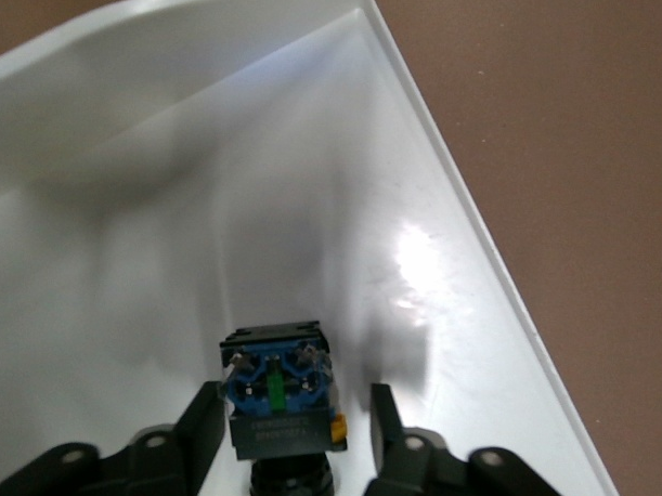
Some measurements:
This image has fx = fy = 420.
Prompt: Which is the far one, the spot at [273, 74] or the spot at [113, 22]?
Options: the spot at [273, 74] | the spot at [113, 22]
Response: the spot at [273, 74]

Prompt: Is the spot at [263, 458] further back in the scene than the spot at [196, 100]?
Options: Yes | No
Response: No

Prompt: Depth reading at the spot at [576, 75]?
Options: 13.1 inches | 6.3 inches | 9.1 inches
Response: 9.1 inches

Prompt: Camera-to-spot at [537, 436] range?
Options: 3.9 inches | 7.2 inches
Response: 7.2 inches

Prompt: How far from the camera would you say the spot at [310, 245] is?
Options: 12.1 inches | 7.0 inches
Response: 7.0 inches

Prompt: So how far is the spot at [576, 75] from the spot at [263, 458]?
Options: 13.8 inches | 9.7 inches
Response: 9.7 inches

